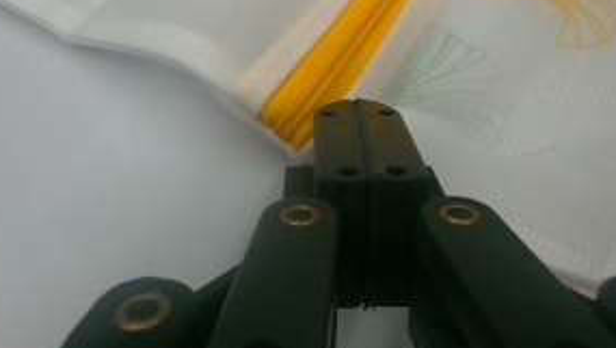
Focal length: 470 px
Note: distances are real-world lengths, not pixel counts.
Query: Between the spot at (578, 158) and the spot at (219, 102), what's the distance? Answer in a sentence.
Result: The distance from the spot at (578, 158) to the spot at (219, 102) is 8.5cm.
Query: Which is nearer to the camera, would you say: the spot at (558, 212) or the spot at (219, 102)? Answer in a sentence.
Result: Of the spot at (558, 212) and the spot at (219, 102), the one in front from the camera's view is the spot at (558, 212).
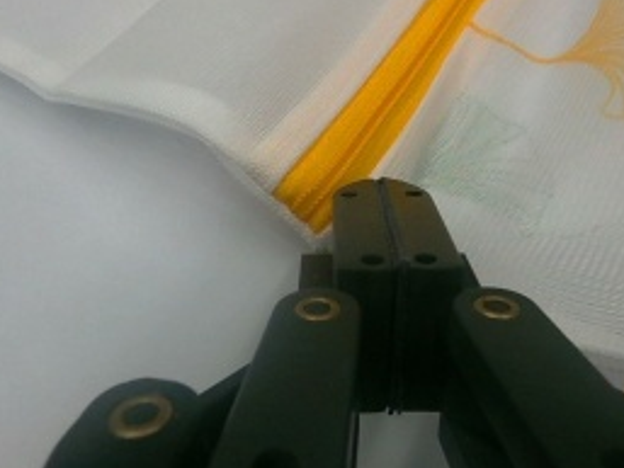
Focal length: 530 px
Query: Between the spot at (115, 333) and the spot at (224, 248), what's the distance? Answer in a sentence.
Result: The distance from the spot at (115, 333) to the spot at (224, 248) is 2.7cm.
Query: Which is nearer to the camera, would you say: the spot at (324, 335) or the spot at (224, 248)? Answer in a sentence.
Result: Of the spot at (324, 335) and the spot at (224, 248), the one in front from the camera's view is the spot at (324, 335).
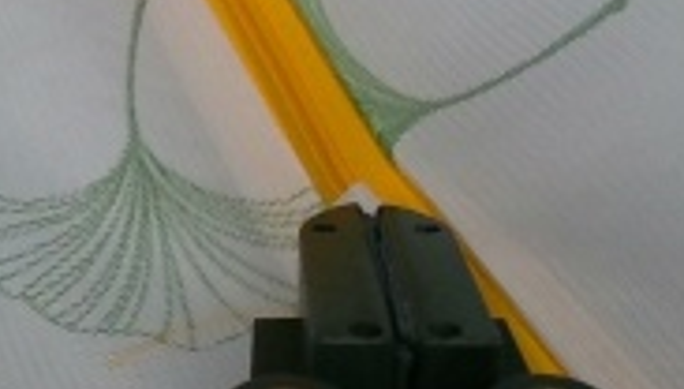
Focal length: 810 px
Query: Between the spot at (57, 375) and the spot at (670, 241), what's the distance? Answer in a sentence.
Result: The distance from the spot at (57, 375) to the spot at (670, 241) is 9.3cm.
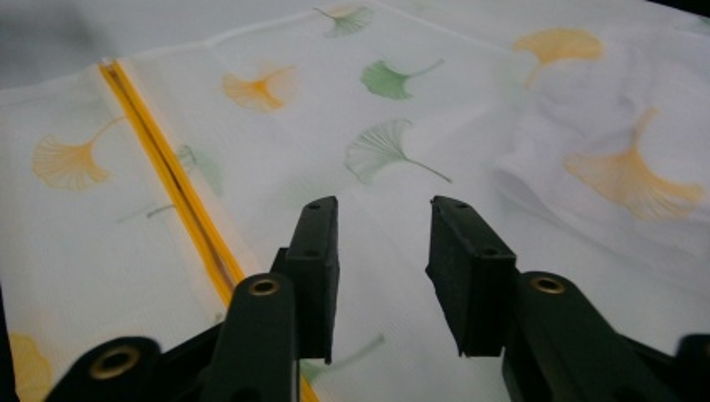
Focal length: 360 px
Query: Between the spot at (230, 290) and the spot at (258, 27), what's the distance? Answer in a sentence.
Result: The distance from the spot at (230, 290) to the spot at (258, 27) is 24.6cm.
